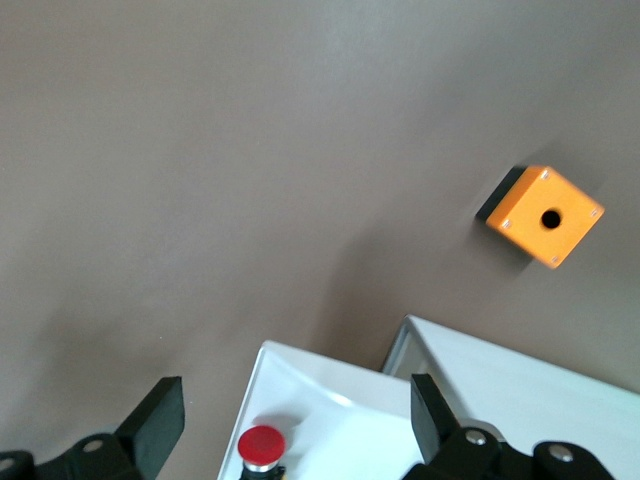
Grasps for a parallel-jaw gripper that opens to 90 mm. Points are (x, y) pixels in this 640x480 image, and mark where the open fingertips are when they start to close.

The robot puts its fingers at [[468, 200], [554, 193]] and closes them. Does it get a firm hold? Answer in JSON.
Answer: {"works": false, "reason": "finger_hits_object"}

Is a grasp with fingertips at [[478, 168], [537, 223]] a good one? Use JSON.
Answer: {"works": false, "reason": "finger_hits_object"}

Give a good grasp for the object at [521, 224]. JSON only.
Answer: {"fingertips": [[478, 227], [545, 165]]}

